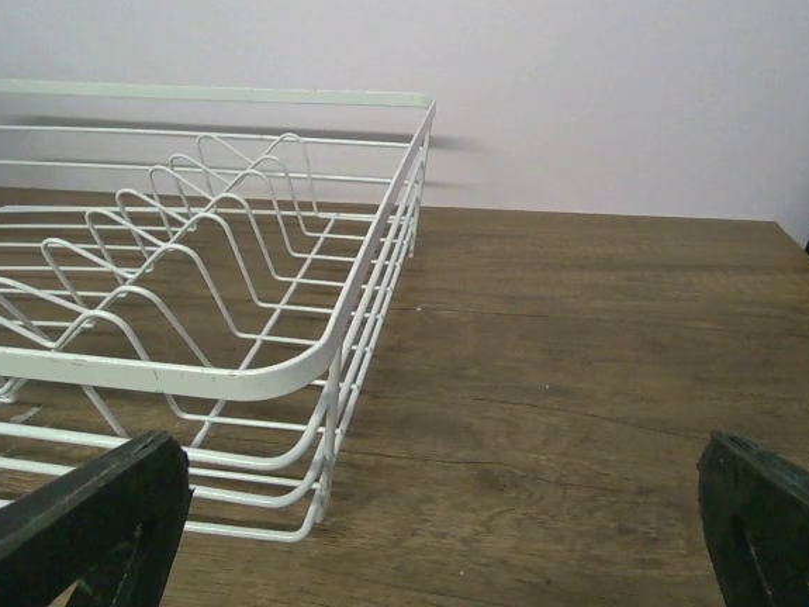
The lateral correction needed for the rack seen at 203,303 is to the left.
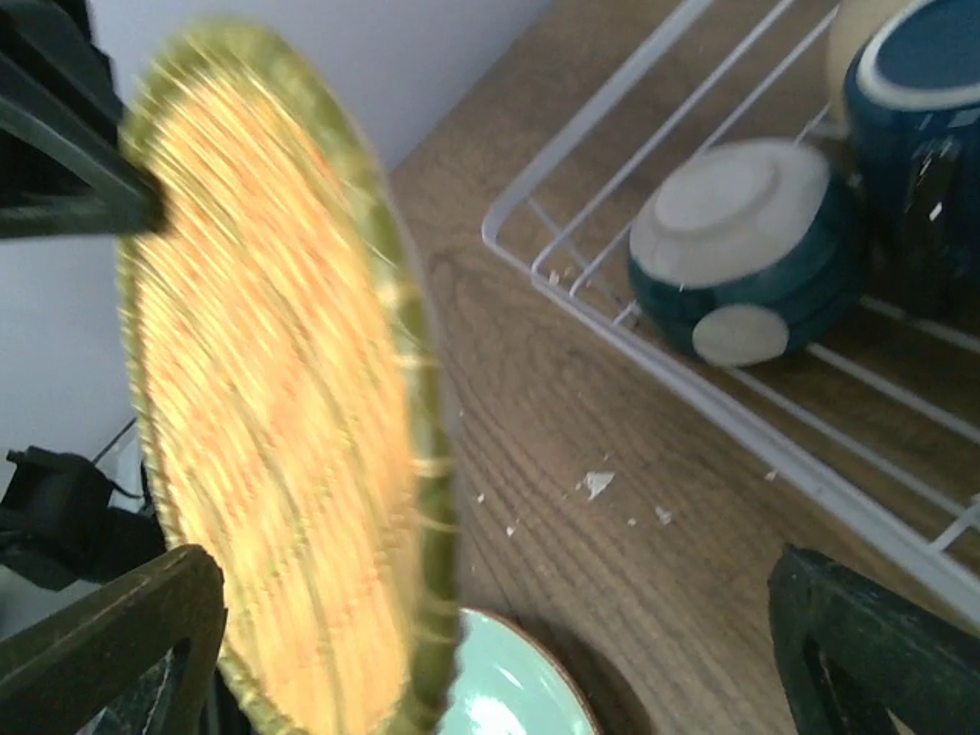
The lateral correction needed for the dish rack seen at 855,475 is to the right.
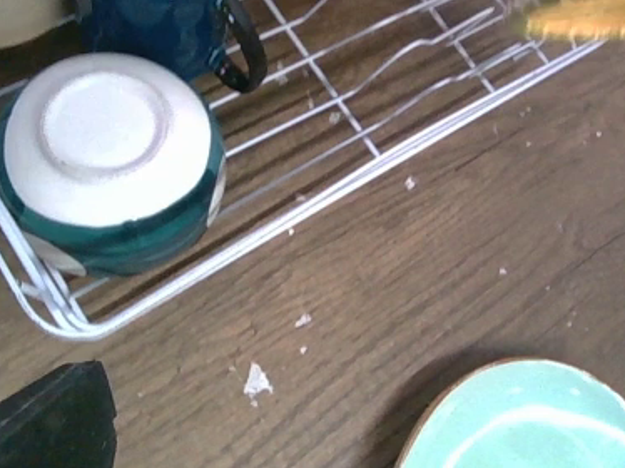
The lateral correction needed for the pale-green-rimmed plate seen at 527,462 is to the right.
